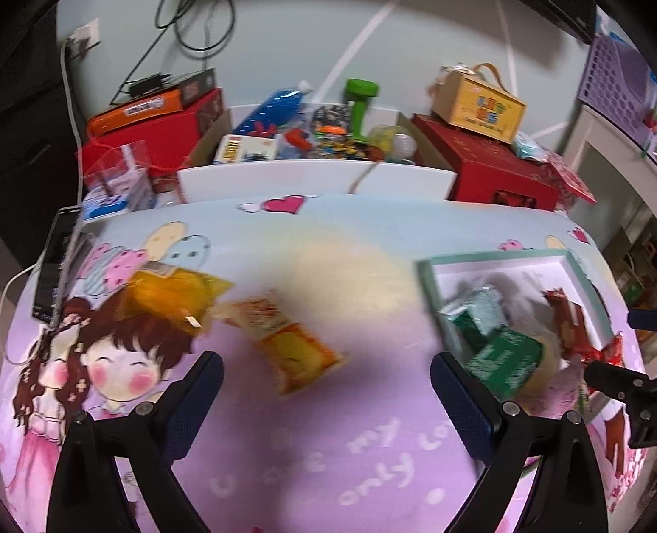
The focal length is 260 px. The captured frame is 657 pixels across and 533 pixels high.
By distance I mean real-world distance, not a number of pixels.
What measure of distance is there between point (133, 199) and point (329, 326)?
1.306 feet

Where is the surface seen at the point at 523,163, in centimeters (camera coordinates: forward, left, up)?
(45.9, -46.3, 25.6)

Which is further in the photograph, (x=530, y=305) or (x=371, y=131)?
(x=371, y=131)

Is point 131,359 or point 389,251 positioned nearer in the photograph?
point 131,359

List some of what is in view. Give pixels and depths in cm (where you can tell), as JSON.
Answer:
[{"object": "cartoon-print cloth", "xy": [283, 456], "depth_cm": 15.1}, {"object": "white shelf", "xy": [629, 163]}, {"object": "purple storage basket", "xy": [614, 87]}, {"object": "orange snack packet", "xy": [290, 344], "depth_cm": 17.3}, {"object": "tabletop", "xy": [326, 261], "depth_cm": 27.0}]

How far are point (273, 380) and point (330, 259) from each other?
135 mm

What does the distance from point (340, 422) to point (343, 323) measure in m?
0.087

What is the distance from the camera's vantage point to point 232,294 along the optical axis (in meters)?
0.235

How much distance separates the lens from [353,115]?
511 mm

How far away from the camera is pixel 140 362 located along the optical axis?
0.583 ft

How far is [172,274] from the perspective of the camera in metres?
0.194

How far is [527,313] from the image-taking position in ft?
0.788

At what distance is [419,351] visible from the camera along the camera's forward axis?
21.3 cm

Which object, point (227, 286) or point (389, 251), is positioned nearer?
point (227, 286)

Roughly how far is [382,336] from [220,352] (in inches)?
5.57

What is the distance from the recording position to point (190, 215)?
301 mm

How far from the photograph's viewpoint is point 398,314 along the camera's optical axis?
0.236m

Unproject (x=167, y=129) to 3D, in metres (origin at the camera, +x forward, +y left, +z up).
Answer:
(0.349, 0.280, 0.246)
